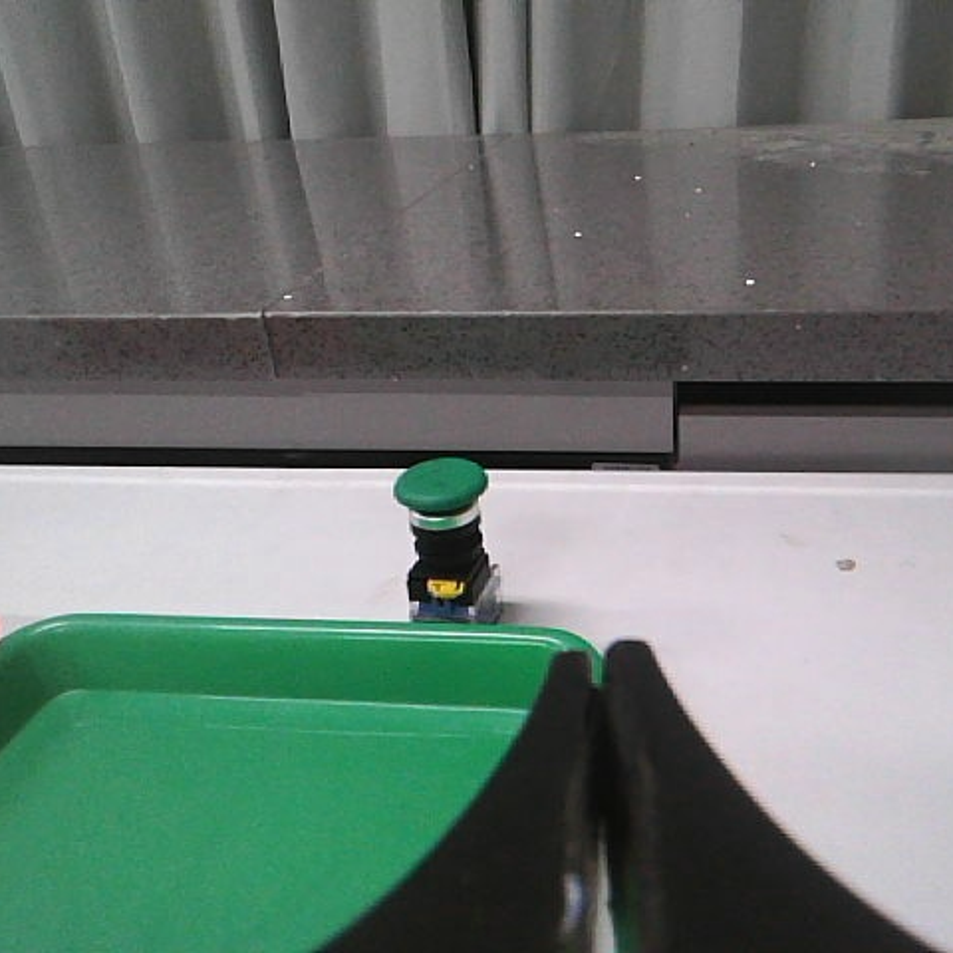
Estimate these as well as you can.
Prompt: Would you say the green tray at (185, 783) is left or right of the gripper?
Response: Left

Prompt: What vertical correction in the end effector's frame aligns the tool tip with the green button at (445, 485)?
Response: 0.079 metres down

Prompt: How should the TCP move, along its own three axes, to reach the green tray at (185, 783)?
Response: 0.151 metres left / 0.166 metres down / 0.193 metres forward

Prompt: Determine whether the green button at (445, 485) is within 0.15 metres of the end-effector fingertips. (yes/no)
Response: No

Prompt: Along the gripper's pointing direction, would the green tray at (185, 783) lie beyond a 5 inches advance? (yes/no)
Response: Yes

